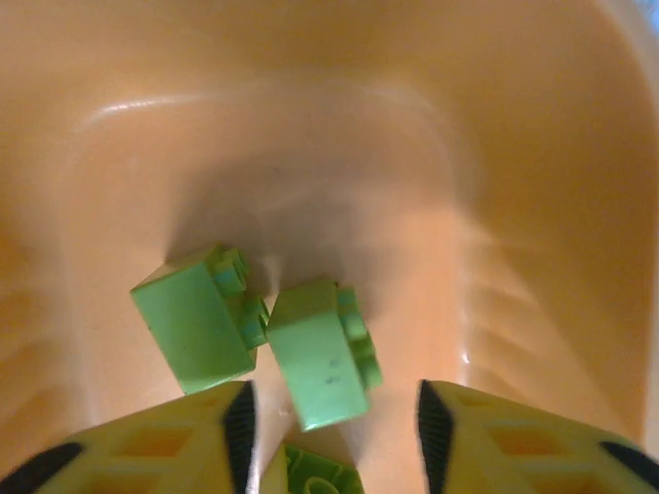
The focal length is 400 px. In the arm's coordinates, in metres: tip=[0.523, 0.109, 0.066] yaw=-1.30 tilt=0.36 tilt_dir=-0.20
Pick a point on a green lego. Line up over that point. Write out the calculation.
Green lego: pixel (319, 355)
Going straight down, the gripper lands at: (327, 374)
Offset right in the image: about -0.002 m
Offset up in the image: about 0.006 m
Image right, in the arm's axes = (cos(yaw), sin(yaw)) = (cos(-1.30), sin(-1.30)) = (0.267, -0.964)
Image up, in the arm's axes = (-sin(yaw), cos(yaw)) = (0.964, 0.267)
Move = offset right * image right + offset up * image up = -0.002 * (0.267, -0.964) + 0.006 * (0.964, 0.267) = (0.005, 0.004) m
New position = tip + move = (0.523, 0.109) + (0.005, 0.004) = (0.528, 0.113) m
Length of the move = sqrt(0.005^2 + 0.004^2) = 0.006 m
Lined up before the move (within 0.02 m)? 0.006 < 0.02, so yes
